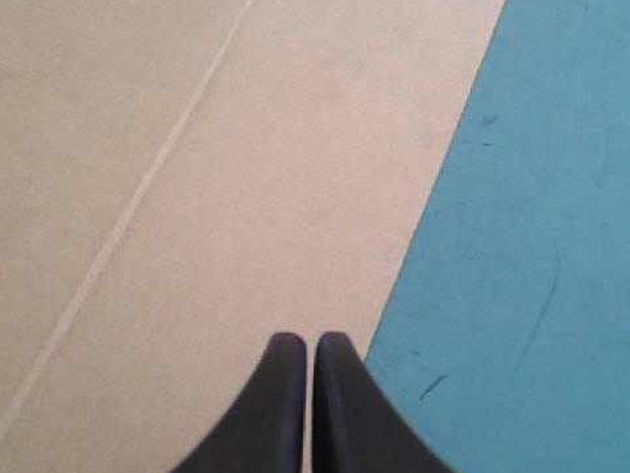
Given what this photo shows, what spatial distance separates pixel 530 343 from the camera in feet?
0.736

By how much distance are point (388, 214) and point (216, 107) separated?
8.0 cm

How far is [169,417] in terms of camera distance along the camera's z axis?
0.214 metres

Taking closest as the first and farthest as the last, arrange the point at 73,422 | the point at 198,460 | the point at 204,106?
the point at 198,460
the point at 73,422
the point at 204,106

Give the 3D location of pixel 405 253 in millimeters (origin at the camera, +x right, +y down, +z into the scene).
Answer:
(32, 6, 235)

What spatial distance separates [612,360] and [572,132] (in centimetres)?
8.6

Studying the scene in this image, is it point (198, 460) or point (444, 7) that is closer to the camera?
point (198, 460)

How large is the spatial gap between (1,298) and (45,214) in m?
0.033

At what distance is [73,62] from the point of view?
26.0 centimetres

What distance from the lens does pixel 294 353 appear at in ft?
0.357

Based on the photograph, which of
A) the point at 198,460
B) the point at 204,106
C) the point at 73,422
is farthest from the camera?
the point at 204,106

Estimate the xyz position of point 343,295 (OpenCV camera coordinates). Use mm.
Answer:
(10, 21, 228)

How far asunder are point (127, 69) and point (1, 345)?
0.115 metres

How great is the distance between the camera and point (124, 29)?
266 mm

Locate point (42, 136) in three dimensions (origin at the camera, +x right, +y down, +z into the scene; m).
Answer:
(-0.105, -0.039, 0.248)

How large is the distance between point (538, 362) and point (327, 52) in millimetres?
142

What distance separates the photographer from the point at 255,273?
0.231 m

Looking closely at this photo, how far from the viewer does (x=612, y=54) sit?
26.5cm

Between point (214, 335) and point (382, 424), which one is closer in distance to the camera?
point (382, 424)

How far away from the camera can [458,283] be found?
0.759 feet

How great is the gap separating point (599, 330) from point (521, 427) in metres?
0.044

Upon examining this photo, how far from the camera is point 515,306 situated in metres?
0.229

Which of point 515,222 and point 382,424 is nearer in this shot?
point 382,424
